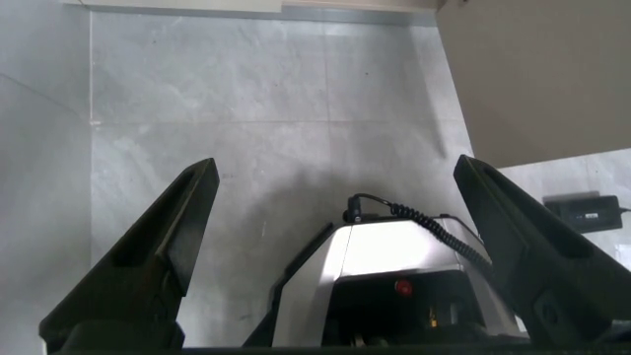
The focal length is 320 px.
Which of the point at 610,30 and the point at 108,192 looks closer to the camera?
the point at 610,30

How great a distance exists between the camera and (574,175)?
3.137 ft

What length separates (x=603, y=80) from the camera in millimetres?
480

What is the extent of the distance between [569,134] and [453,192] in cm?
35.9

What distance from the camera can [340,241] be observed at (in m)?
0.568

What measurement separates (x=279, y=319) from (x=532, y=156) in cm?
56.7

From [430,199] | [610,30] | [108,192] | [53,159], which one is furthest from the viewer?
[430,199]

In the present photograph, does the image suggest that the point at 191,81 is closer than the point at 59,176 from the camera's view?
No

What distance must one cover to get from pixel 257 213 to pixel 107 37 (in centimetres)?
55.0

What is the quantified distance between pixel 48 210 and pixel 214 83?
43.8 cm

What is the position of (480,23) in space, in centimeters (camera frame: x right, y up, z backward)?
(35.6, 34.0, -67.7)

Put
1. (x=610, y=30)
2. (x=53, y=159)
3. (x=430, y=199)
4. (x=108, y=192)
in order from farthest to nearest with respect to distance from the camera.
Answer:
1. (x=430, y=199)
2. (x=108, y=192)
3. (x=53, y=159)
4. (x=610, y=30)

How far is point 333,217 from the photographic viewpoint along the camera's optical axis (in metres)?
0.826

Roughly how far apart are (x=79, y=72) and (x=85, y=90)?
0.041 metres

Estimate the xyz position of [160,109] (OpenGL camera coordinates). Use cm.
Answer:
(-36.8, 17.7, -77.5)

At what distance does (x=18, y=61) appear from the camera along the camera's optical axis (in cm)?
52.7

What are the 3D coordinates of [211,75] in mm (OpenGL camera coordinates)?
(-253, 268, -801)

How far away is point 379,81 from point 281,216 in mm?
451

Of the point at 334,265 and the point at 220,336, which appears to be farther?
the point at 220,336

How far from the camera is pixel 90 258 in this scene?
2.386ft

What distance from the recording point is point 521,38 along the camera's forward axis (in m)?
0.594

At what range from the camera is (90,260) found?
28.64 inches

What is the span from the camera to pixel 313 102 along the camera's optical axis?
2.765 ft
